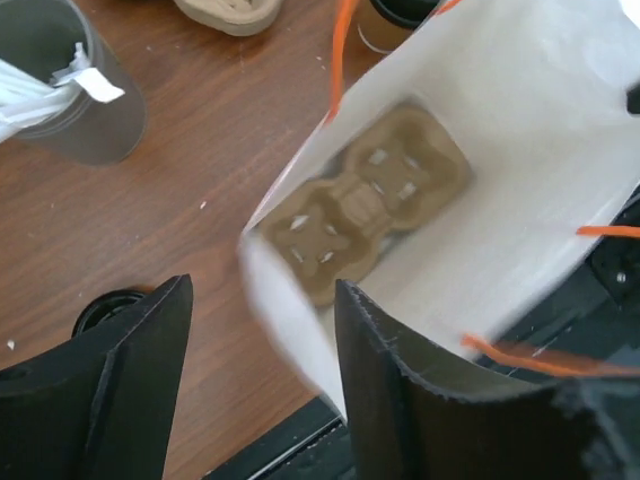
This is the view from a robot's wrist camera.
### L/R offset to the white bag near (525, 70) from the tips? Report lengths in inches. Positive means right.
6.3

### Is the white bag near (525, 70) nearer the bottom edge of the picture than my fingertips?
no

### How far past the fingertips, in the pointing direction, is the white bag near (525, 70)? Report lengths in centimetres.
16.9

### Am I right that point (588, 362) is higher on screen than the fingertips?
no

